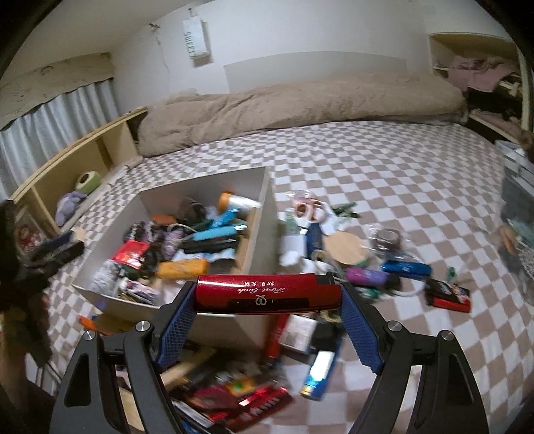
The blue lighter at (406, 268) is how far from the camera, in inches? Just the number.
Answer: 9.7
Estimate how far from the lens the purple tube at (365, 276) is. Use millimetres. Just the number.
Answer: 241
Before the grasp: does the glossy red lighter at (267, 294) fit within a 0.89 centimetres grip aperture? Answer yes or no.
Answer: no
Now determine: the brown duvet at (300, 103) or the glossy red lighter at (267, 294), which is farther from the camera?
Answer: brown duvet
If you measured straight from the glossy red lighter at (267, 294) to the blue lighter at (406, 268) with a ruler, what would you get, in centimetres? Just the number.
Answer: 24.6
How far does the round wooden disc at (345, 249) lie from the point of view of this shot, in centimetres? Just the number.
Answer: 28.8
